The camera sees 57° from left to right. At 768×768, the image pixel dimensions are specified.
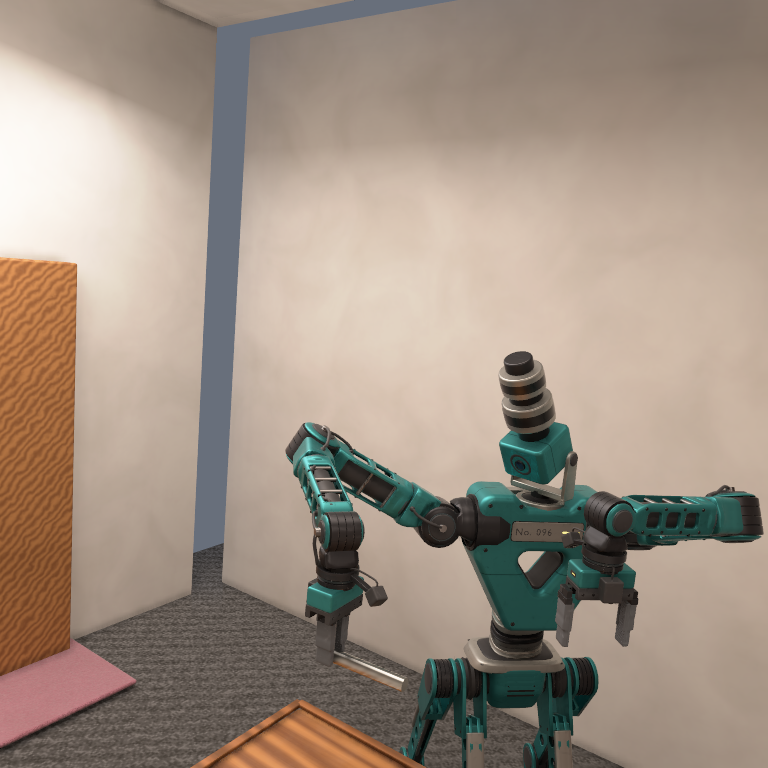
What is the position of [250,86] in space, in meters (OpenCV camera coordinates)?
(-0.629, -1.402, 3.318)

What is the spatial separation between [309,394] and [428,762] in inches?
62.06

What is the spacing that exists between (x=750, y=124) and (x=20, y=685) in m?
3.156

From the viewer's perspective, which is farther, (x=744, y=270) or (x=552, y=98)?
(x=552, y=98)

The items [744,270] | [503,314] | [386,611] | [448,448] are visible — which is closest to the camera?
[744,270]

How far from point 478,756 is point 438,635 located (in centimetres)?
143.2

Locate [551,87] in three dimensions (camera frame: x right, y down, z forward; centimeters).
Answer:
(58.9, -104.3, 247.5)

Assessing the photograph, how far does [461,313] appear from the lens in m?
2.748

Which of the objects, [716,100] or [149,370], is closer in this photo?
[716,100]

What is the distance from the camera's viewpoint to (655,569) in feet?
7.823

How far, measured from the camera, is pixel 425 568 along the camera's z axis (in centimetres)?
293.3

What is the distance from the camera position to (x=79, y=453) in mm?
2908

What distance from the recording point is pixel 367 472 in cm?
140.2

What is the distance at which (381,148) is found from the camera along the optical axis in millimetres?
2911

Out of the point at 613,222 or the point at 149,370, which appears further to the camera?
the point at 149,370

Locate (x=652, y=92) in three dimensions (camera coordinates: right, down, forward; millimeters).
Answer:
(870, -945, 2281)

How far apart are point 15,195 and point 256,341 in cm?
122.3

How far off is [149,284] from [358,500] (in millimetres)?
1312

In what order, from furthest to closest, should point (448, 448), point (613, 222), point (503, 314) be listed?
point (448, 448) → point (503, 314) → point (613, 222)

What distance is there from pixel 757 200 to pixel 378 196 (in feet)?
4.678

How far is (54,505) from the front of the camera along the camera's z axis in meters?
2.744

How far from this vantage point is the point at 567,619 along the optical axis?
3.692ft

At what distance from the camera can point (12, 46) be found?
2458 mm
